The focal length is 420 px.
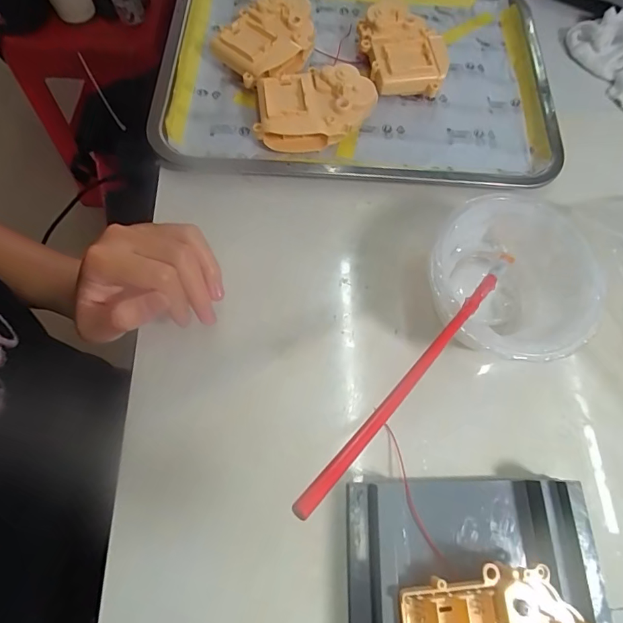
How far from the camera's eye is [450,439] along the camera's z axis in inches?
11.58

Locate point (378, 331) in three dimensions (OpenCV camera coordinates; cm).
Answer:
(5.2, 1.4, 31.7)

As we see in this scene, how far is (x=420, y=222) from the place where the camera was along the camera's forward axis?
1.076 ft

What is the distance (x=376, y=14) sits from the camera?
36.7 centimetres

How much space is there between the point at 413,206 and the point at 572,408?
191 millimetres

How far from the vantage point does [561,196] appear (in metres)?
0.329

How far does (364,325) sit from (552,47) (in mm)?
374

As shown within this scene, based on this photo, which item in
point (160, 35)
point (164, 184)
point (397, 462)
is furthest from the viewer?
point (160, 35)

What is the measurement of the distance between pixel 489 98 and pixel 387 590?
0.409 m

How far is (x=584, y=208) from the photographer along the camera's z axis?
0.327 metres

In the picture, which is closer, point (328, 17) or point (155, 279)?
point (155, 279)

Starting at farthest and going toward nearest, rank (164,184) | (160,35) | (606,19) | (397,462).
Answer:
1. (160,35)
2. (606,19)
3. (164,184)
4. (397,462)

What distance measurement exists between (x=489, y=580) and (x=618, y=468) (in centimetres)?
13.0

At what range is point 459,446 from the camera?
0.291 meters

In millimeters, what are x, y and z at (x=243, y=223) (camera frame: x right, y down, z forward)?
(-55, -74, 352)

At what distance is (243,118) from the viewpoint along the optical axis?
36.9cm

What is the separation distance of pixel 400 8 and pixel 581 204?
0.243 m

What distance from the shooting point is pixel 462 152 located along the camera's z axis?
1.203ft

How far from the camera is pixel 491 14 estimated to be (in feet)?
1.381

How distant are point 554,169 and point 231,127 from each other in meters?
0.281

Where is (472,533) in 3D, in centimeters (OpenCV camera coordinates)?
(10.1, 13.7, 26.4)

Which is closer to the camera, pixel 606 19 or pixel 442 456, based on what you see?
pixel 442 456

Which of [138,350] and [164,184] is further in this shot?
[164,184]
